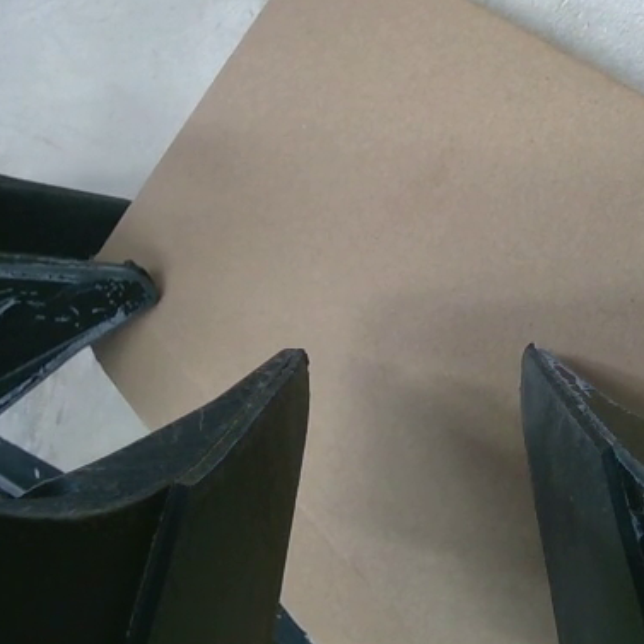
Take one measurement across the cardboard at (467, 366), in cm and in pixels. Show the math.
True size ~ 15.5 cm
Edge pixels: (301, 622), (643, 97)
Size in pixels = sqrt((643 - 301)**2 + (622 - 97)**2) = 627 px
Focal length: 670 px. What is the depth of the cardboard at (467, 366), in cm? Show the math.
Depth = focal length * true size / size in pixels = 670 * 15.5 / 627 = 16.6 cm
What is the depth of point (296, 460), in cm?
13.3
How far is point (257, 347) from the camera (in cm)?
19.1
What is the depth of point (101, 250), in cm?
22.8
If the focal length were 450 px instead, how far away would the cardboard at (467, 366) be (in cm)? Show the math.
Depth = focal length * true size / size in pixels = 450 * 15.5 / 627 = 11.1 cm
